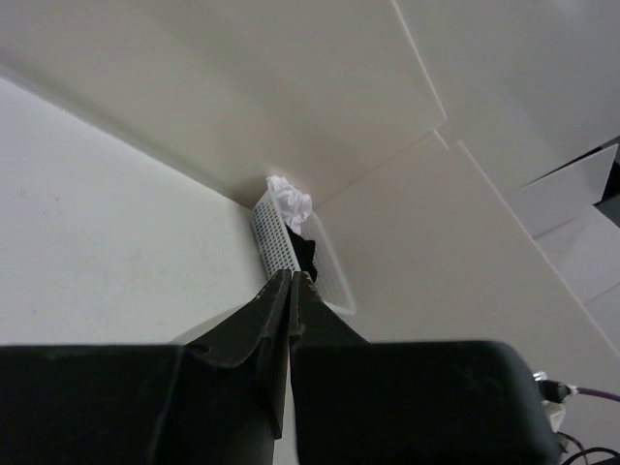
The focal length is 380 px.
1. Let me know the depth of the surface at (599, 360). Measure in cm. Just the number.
69.7
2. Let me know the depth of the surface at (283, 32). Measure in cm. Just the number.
66.2
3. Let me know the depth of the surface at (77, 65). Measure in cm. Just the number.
60.9
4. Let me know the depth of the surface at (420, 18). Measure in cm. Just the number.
73.1
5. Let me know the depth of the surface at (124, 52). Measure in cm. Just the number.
61.3
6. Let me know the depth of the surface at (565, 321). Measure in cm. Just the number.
73.7
